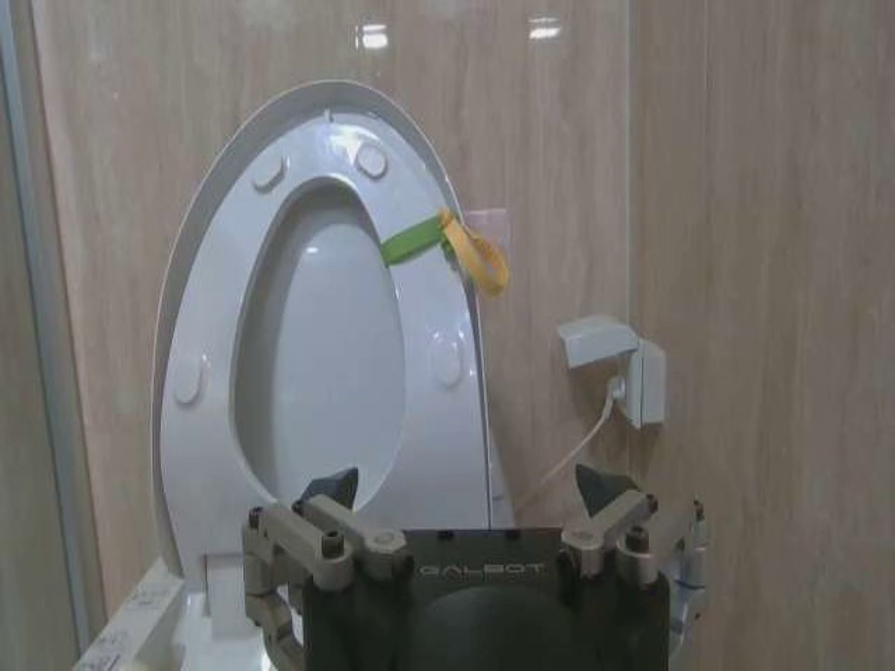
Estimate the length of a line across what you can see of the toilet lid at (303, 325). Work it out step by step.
Actual size ≈ 38.5 cm
Edge pixels: (156, 337), (476, 313)
Size in the image = √((476 − 156)² + (337 − 313)²) = 321 px
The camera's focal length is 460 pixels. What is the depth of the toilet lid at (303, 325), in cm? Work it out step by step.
Distance = focal length × actual size ÷ size in the image = 460 × 38.5 ÷ 321 = 55.2 cm
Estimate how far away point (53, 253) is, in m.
0.88
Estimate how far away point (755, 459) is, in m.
0.51
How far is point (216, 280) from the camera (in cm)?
55.1
